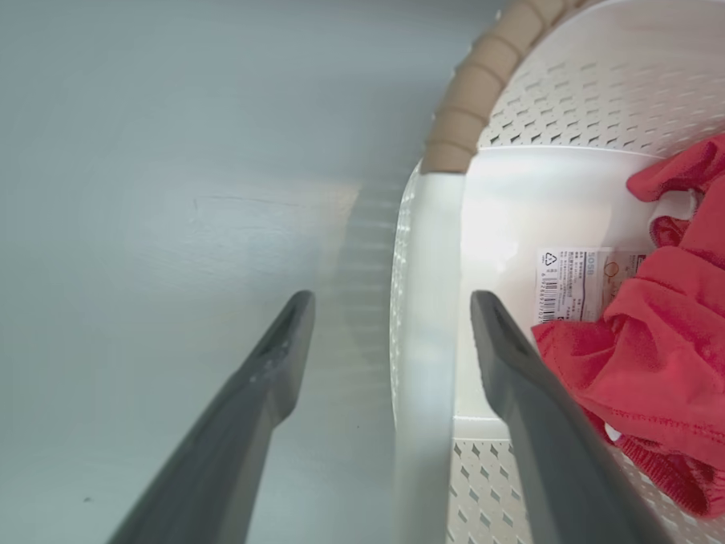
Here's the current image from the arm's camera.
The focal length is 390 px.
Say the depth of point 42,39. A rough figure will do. It's roughly 0.20 meters from the lens.
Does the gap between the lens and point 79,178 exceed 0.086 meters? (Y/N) Y
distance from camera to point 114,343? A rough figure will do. Somewhere near 0.22 meters.
